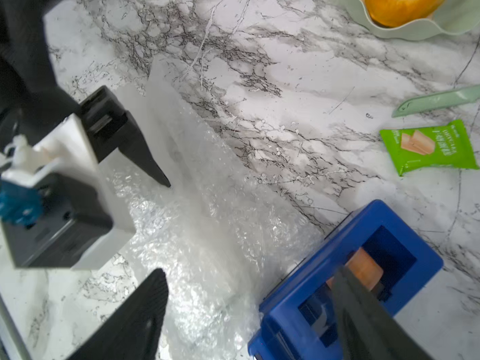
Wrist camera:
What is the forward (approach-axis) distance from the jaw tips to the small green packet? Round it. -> 6 in forward.
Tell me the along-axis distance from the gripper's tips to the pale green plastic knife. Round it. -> Around 8 in forward.
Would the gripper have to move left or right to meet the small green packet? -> Going by the photo, right.
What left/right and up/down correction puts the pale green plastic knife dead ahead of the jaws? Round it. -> 11 in right and 1 in up, roughly.
